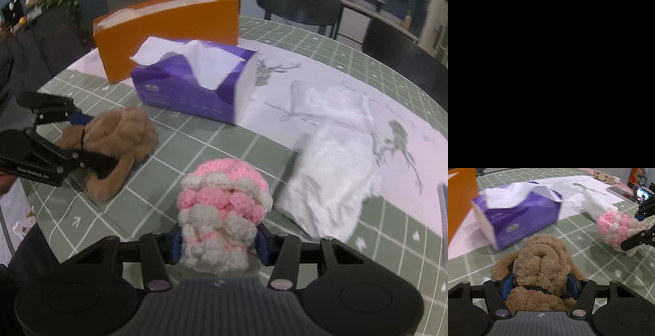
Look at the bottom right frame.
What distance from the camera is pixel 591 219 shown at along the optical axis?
315mm

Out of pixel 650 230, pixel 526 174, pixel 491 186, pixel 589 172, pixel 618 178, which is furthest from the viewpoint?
pixel 589 172

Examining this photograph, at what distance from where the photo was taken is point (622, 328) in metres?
0.047

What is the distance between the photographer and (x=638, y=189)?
438 mm

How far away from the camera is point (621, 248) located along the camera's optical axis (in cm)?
20.7

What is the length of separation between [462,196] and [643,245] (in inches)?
18.16

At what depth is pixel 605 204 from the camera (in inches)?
11.33

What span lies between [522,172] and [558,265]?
60.2 cm

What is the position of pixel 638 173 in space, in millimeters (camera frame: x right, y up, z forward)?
(483, 408, 495)

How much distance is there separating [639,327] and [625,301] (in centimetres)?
2.3

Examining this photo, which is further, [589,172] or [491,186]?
[589,172]

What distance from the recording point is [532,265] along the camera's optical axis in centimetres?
12.7

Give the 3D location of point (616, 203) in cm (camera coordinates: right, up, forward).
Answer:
(23.8, 16.7, 41.0)

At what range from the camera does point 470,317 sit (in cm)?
4.9

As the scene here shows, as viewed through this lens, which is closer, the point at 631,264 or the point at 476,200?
the point at 476,200

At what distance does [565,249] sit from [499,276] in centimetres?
8.9

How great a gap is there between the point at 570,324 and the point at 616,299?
35 mm

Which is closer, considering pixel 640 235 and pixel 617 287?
pixel 617 287

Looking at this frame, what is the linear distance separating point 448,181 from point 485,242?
15.4cm

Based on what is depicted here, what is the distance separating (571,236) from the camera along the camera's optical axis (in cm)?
26.1

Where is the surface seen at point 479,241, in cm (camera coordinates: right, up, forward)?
(-13.7, 1.9, 22.6)

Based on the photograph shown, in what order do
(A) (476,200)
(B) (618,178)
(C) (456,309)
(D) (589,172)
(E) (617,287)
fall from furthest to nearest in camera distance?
(D) (589,172) > (B) (618,178) > (A) (476,200) > (E) (617,287) > (C) (456,309)

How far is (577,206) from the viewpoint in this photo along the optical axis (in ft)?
1.154
